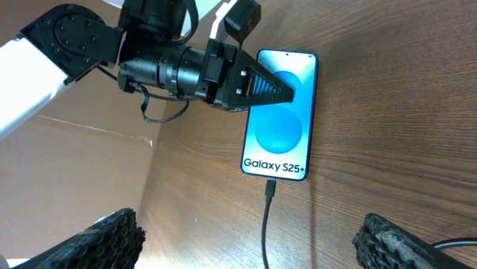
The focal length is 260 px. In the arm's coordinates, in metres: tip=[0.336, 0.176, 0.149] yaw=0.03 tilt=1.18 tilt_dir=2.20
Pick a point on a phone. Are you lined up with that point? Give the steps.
Phone: pixel (275, 158)
Where the gripper would land if it went straight down: (435, 237)
Error right in the image: about -0.131 m
Error up in the image: about 0.087 m
Image right, in the arm's axes = (cos(yaw), sin(yaw)) = (cos(0.03), sin(0.03)) = (1.000, 0.030)
Image up, in the arm's axes = (-sin(yaw), cos(yaw)) = (-0.030, 1.000)
Move = error right * image right + error up * image up = -0.131 * (1.000, 0.030) + 0.087 * (-0.030, 1.000) = (-0.134, 0.083) m
Goal = tip + move = (0.336, 0.176) + (-0.134, 0.083) = (0.202, 0.259) m
Length of the move = sqrt((-0.134)^2 + 0.083^2) = 0.158 m
Lined up (within 0.02 m)? 0.158 >= 0.02, so no
